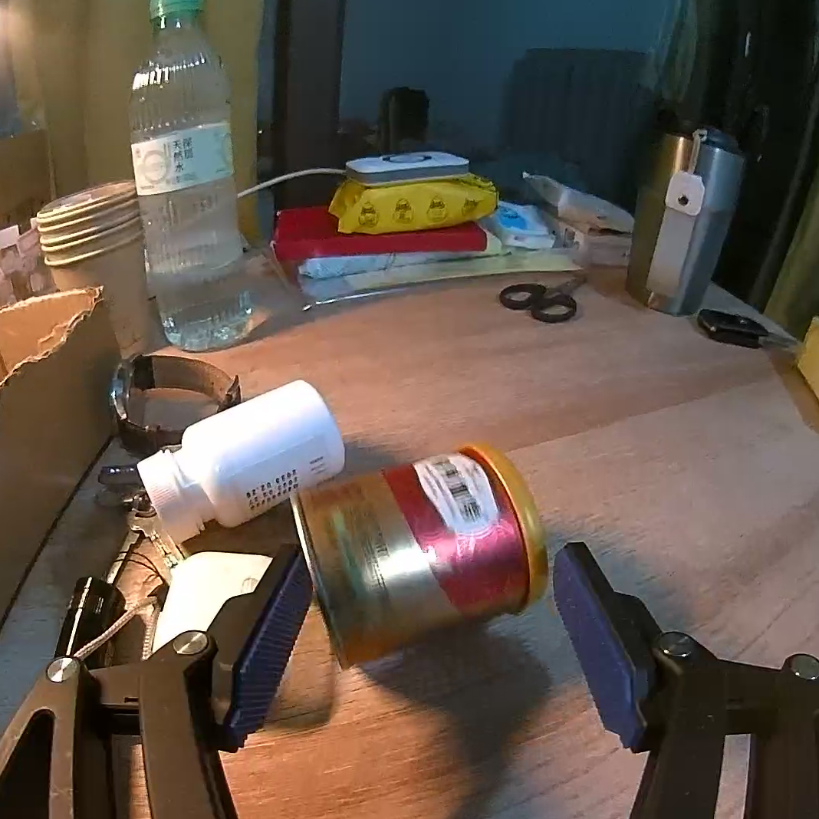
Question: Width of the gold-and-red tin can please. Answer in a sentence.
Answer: I'd put it at 0.057 m.

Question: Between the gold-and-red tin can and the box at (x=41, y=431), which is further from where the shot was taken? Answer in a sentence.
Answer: That would be the box.

